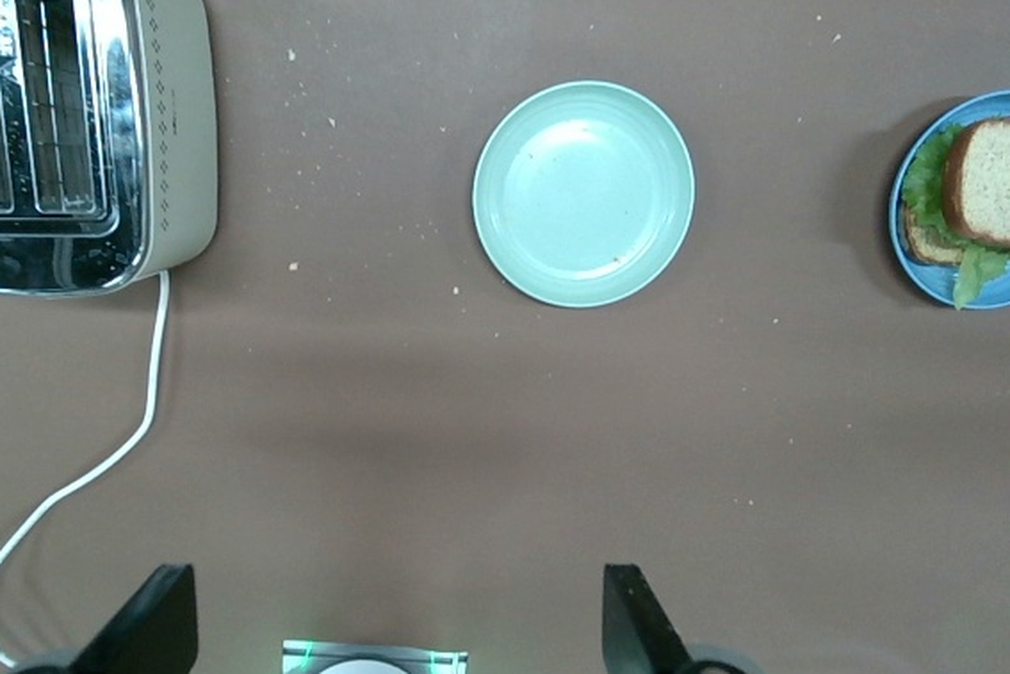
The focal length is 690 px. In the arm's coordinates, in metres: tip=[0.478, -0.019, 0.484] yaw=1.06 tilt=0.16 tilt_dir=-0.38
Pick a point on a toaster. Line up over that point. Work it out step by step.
Toaster: at (45, 47)
Where the gripper would land: (423, 258)
Error right in the image ≈ -0.236 m
Error up in the image ≈ 0.168 m
Image right, in the arm's axes = (cos(yaw), sin(yaw)) = (cos(1.06), sin(1.06)) = (0.489, 0.872)
Image up, in the arm's axes = (-sin(yaw), cos(yaw)) = (-0.872, 0.489)
Move = error right × image right + error up × image up = -0.236 × (0.489, 0.872) + 0.168 × (-0.872, 0.489) = (-0.262, -0.124) m
Target = tip + move = (0.478, -0.019) + (-0.262, -0.124) = (0.216, -0.143) m
Distance to move = √((-0.262)² + (-0.124)²) = 0.290 m
Already lined up (within 0.02 m)? 0.290 ≥ 0.02, so no
